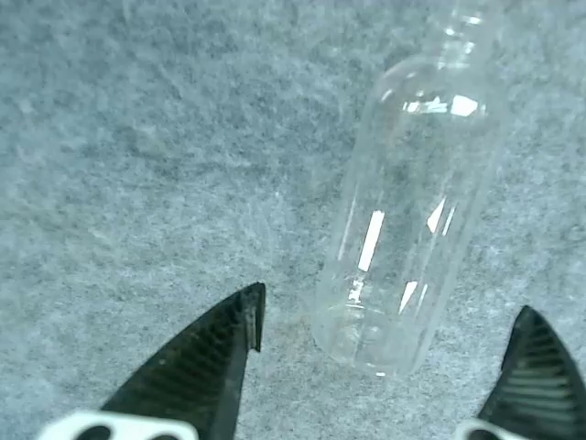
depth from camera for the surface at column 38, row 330 16.4 cm
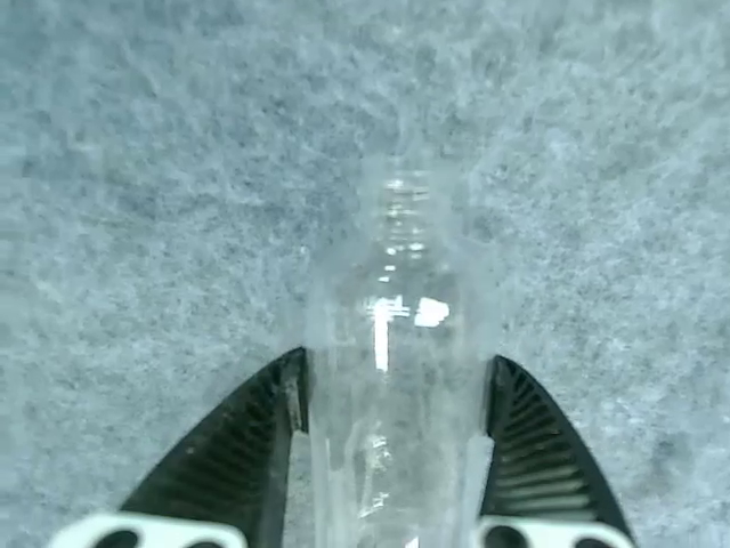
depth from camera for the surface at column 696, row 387 13.6 cm
